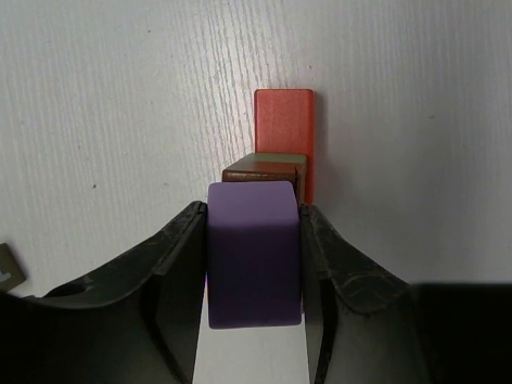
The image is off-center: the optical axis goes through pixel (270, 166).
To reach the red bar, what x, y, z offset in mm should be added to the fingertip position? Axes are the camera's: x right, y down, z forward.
[12, -44, 64]

